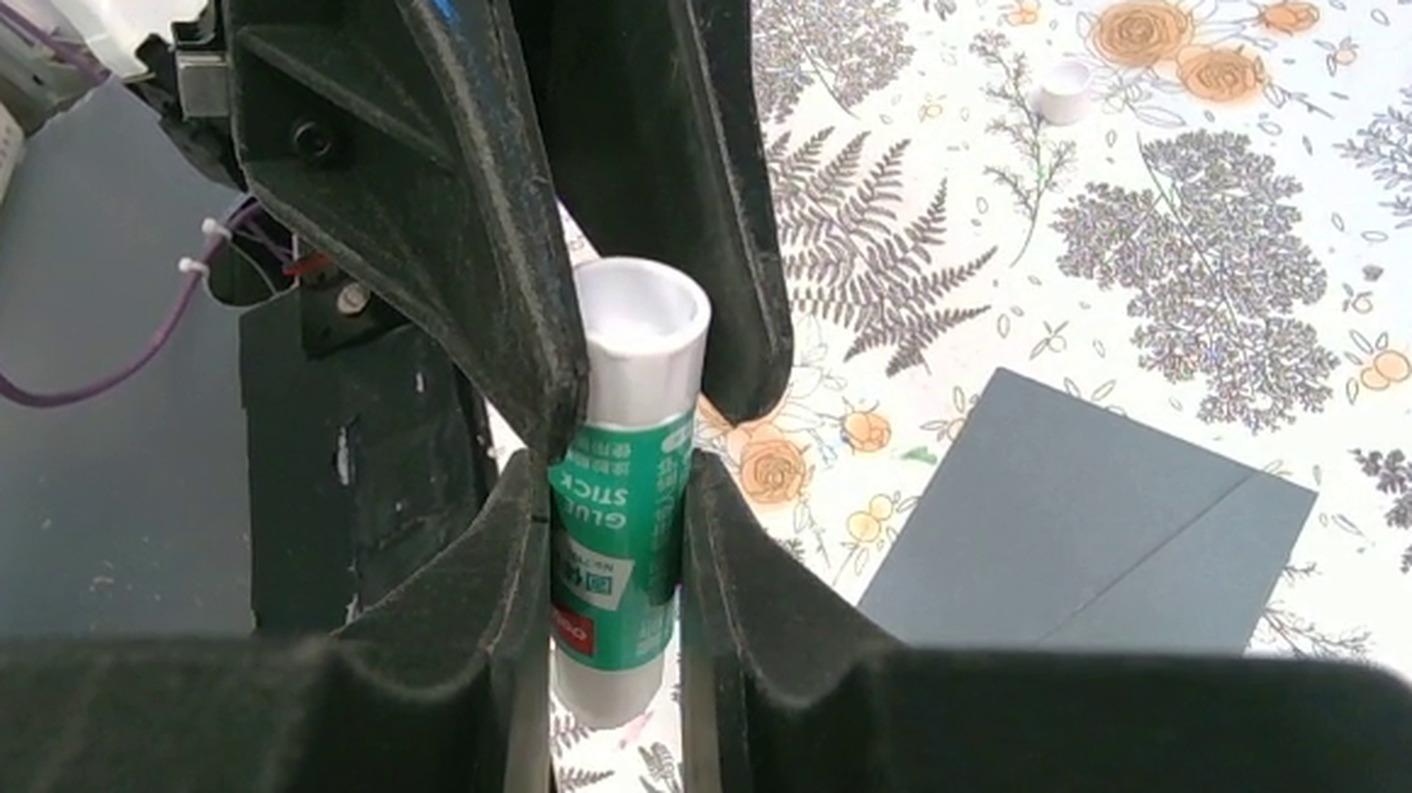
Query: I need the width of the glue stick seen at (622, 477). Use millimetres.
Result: about 17 millimetres
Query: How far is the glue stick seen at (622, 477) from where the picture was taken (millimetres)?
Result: about 118 millimetres
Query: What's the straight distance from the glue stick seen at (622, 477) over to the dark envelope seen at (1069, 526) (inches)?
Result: about 10.4 inches
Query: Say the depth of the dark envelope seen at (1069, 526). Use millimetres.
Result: about 330 millimetres
